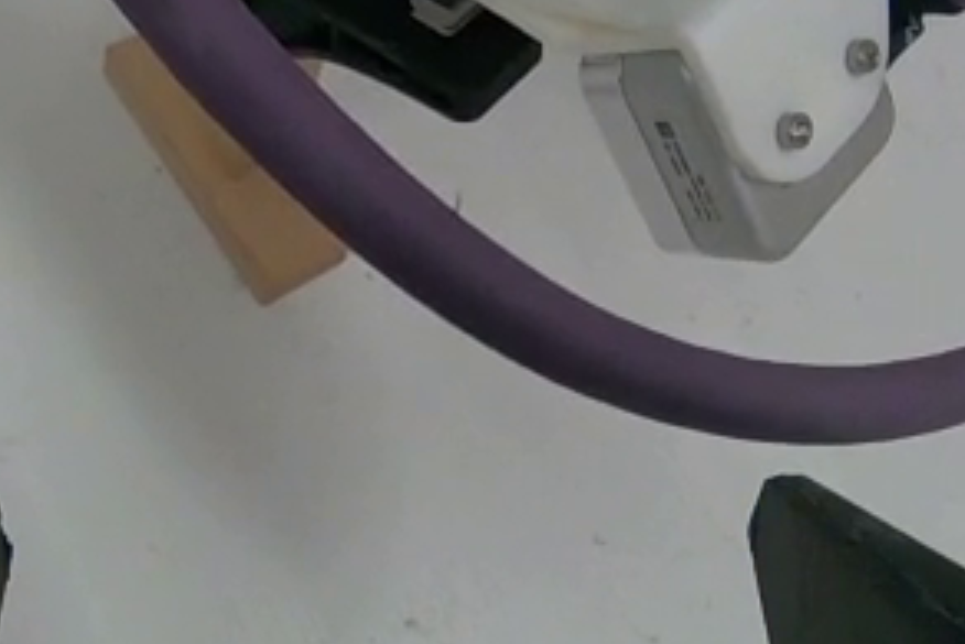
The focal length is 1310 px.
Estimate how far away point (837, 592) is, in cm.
11.9
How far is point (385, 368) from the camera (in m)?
0.387
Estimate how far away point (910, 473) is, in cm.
42.0
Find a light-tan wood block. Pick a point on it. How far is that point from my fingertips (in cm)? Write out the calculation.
Where the fingertips would meet: pixel (377, 512), depth ~ 14.9 cm
Light-tan wood block: pixel (272, 242), depth ~ 37.6 cm
Ahead = object depth - fingertip depth = 37.6 - 14.9 = 22.7 cm
Right of the fingertips ~ -3.8 cm
Down from the fingertips ~ -4.8 cm
Straight-line distance = sqrt(ahead**2 + right**2 + down**2) = sqrt(22.7**2 + (-3.8)**2 + (-4.8)**2) = 23.5 cm
